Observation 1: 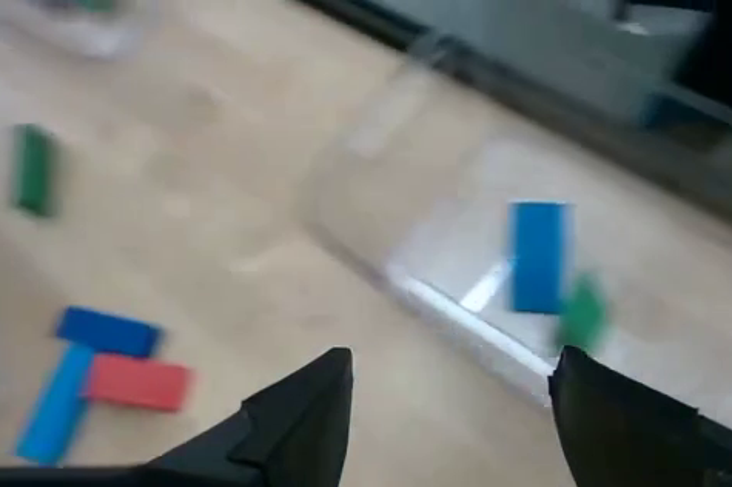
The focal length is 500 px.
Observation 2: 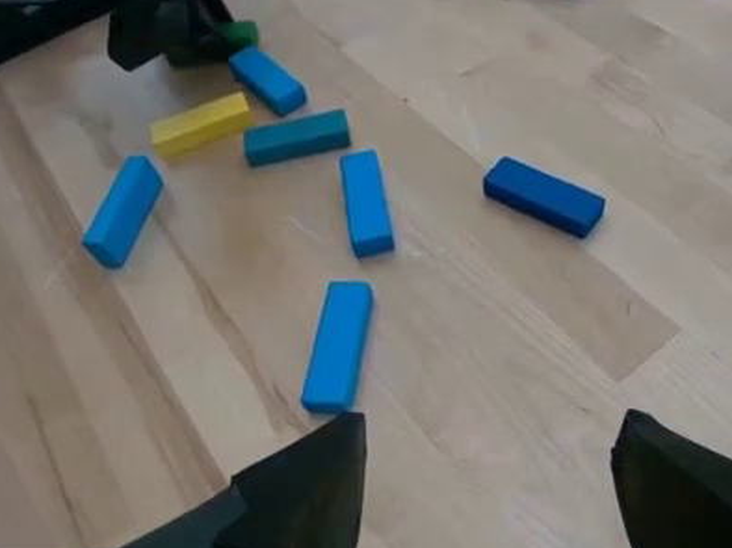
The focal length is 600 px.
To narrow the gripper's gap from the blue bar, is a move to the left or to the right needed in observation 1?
Right.
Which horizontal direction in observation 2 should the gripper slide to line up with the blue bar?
Left.
